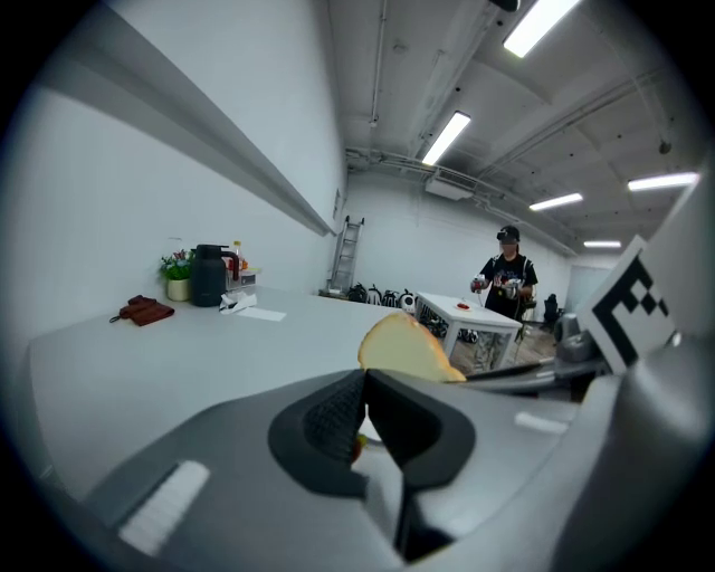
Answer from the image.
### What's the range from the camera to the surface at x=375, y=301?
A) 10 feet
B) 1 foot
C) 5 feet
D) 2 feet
A

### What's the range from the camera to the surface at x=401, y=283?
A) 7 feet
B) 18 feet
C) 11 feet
C

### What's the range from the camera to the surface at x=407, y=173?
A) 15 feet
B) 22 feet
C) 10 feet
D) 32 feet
C

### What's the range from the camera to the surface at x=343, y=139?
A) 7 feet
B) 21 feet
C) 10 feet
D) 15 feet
A

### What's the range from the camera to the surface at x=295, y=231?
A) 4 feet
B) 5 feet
B

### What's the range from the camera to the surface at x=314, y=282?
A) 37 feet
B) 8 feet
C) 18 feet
B

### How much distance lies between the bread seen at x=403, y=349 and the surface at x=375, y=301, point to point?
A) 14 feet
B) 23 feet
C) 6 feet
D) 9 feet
D

